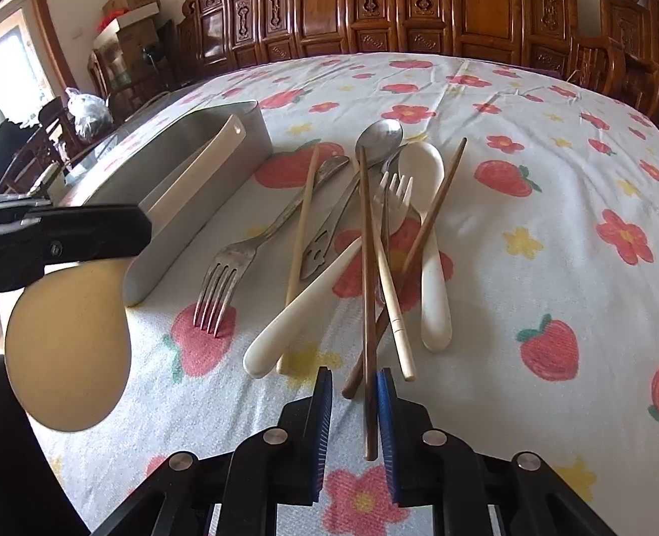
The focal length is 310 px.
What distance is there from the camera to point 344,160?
0.248 meters

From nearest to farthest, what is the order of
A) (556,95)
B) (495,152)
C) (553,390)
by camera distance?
1. (553,390)
2. (495,152)
3. (556,95)

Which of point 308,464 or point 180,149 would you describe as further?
point 180,149

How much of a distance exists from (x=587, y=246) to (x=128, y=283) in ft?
1.005

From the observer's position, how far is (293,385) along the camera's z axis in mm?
135

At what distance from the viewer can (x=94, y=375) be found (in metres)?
0.081

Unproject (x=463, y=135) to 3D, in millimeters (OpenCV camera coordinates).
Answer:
(122, -128, 253)

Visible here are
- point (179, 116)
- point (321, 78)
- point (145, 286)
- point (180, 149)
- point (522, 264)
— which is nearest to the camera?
point (522, 264)

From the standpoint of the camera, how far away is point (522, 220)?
172mm

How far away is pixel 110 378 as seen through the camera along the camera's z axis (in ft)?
0.281

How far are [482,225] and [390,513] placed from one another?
0.545ft

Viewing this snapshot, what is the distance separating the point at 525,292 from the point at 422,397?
0.080 meters

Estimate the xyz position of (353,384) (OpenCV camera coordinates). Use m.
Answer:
(0.010, 0.050, 0.127)

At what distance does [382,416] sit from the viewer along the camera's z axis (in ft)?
0.304

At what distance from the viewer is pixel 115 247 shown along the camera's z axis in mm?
94

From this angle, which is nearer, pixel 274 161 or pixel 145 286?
pixel 145 286

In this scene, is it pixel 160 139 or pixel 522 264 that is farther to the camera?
pixel 160 139

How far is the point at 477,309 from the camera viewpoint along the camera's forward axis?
0.140 meters

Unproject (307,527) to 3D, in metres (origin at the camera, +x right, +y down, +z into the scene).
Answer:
(-0.011, 0.102, 0.091)

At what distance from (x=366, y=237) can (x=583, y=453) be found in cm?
15.6

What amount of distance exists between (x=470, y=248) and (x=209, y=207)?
19.2 centimetres

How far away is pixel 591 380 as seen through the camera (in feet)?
0.329

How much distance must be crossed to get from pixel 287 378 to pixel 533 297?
13.2 cm
